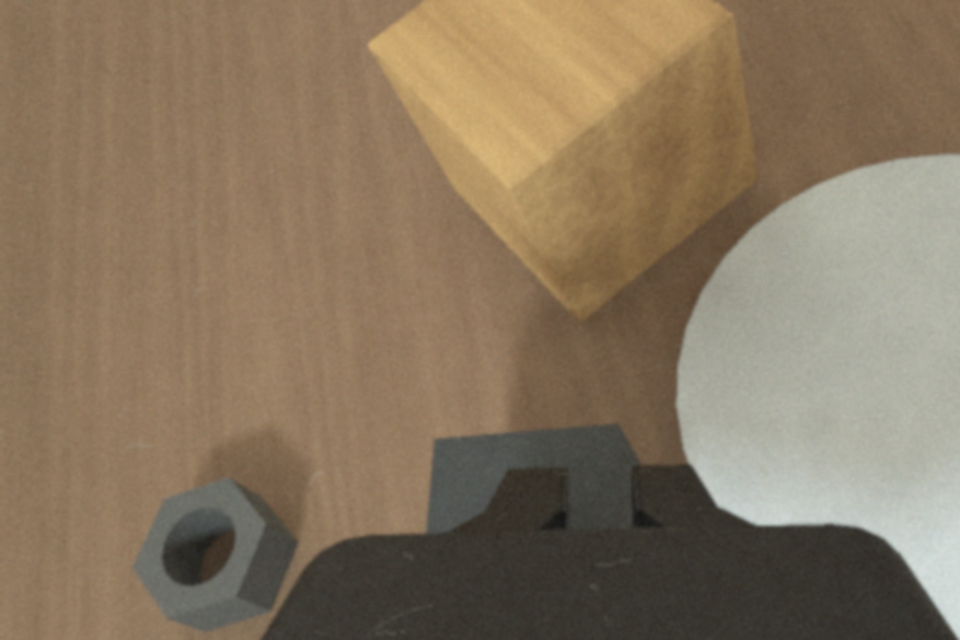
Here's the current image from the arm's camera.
[request] If I want the jaws centered on the block at pixel (578, 102) vertically in the wrist view, how far up or down do I go?
[reply] 6 cm up
[request] Give me the in-plane correction for aiming the gripper at the nut at pixel (190, 544).
[reply] 9 cm left and 3 cm down
[request] As seen by the hand camera, should the hand move up or down to line up on the coaster at pixel (959, 388)?
[reply] up
